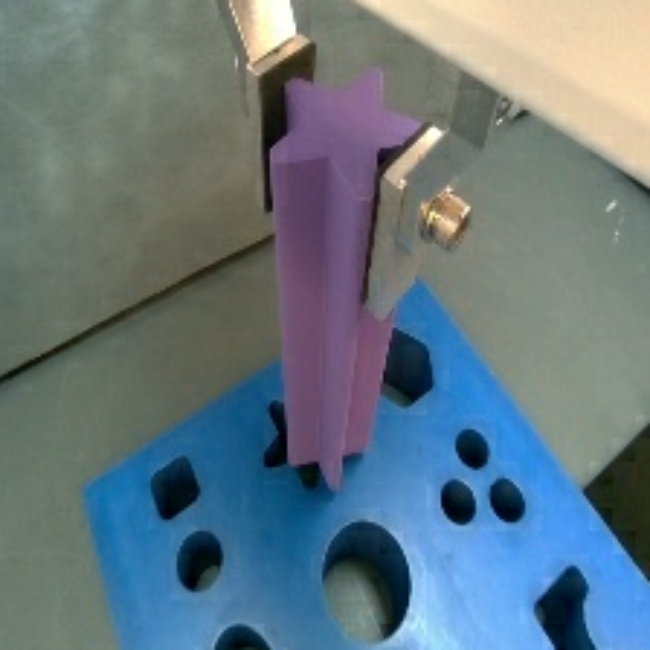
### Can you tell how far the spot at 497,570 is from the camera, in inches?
about 9.1 inches

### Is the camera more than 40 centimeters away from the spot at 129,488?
no

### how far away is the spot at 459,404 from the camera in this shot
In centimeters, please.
about 27.3 centimeters

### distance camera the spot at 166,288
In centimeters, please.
about 36.3 centimeters

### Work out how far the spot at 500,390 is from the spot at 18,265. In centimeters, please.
about 33.1 centimeters

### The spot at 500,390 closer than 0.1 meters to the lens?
no

